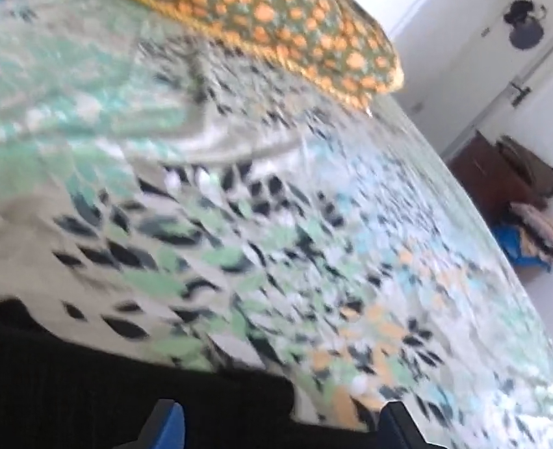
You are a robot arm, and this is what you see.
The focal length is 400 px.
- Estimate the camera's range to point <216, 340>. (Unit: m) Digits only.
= 0.349
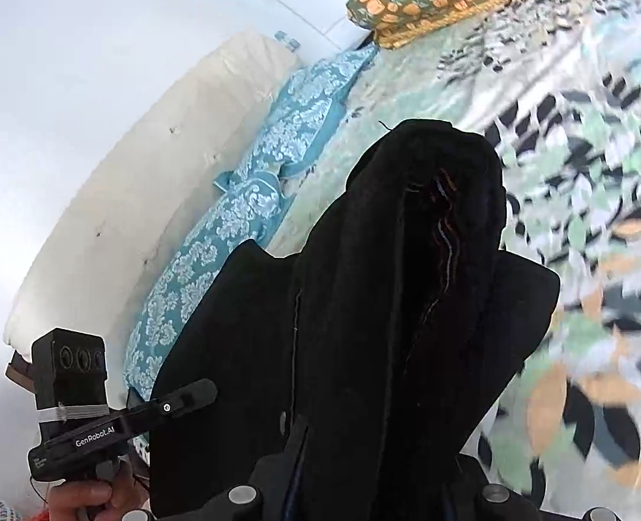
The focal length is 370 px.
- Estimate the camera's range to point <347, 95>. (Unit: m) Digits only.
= 1.142
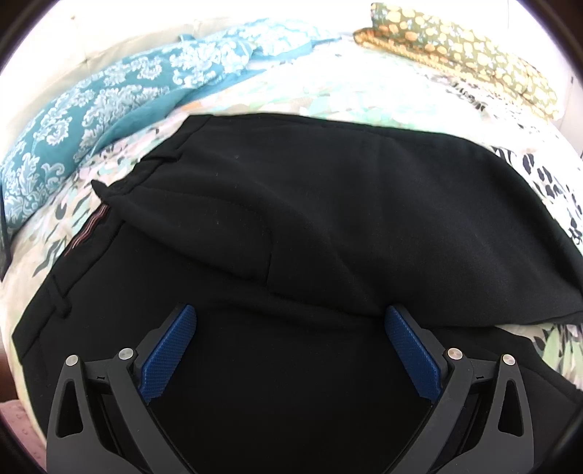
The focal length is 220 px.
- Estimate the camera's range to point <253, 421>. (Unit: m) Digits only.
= 0.073
